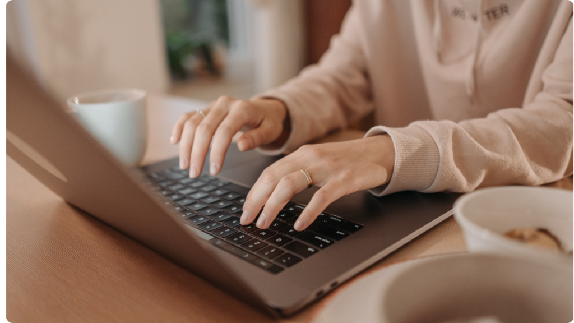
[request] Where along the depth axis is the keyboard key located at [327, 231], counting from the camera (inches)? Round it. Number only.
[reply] 23
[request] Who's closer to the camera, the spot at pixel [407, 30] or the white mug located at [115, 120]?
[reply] white mug located at [115, 120]
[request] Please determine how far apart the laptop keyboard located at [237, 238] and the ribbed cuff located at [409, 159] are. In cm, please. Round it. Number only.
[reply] 22
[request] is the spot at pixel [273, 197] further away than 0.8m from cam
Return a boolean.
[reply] False
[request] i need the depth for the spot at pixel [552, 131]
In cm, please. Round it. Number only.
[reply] 71
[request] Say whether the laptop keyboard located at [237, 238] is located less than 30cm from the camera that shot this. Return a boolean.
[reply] False
